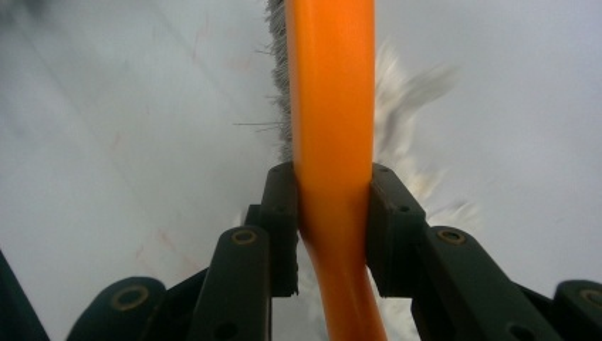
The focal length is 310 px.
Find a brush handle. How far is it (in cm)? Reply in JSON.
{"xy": [328, 24], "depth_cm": 7.9}
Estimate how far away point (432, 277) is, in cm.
6.5
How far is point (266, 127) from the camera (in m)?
0.20
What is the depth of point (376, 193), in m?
0.09
